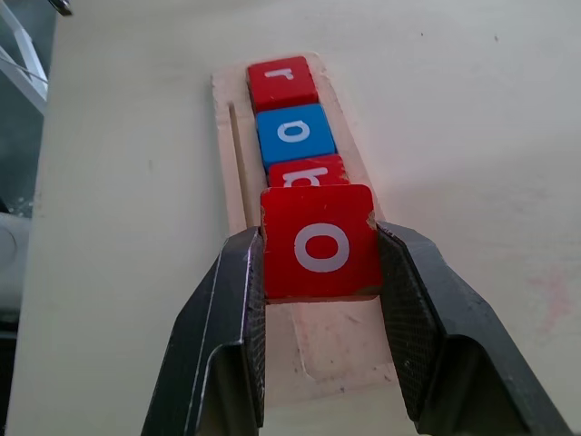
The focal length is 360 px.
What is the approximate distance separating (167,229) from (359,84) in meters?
0.122

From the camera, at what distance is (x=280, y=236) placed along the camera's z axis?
0.314 feet

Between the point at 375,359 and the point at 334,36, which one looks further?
the point at 334,36

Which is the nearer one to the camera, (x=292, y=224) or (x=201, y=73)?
(x=292, y=224)

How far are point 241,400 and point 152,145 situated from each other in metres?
0.145

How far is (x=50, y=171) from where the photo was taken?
0.577 feet

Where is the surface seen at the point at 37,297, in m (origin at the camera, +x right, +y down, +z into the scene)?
(-0.099, 0.032, 0.141)

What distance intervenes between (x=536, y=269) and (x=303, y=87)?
126 mm

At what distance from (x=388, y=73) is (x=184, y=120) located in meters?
0.111

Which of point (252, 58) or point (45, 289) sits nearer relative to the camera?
point (45, 289)

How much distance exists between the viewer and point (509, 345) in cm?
5.7

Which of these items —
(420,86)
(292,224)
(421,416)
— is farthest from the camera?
(420,86)

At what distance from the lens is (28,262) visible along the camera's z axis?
0.150 m

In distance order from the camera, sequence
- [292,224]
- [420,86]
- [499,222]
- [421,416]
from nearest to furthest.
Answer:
[421,416], [292,224], [499,222], [420,86]

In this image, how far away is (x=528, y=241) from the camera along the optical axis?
0.135 metres

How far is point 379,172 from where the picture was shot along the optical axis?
157 millimetres

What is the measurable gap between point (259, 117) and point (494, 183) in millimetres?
106

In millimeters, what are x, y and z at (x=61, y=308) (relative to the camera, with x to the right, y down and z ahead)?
(-87, 35, 138)

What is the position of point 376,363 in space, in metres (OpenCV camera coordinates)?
(0.029, 0.047, 0.115)

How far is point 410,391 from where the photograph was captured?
69 millimetres

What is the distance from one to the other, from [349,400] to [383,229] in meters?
0.056

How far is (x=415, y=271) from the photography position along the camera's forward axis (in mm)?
71

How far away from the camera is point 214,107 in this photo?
0.181m
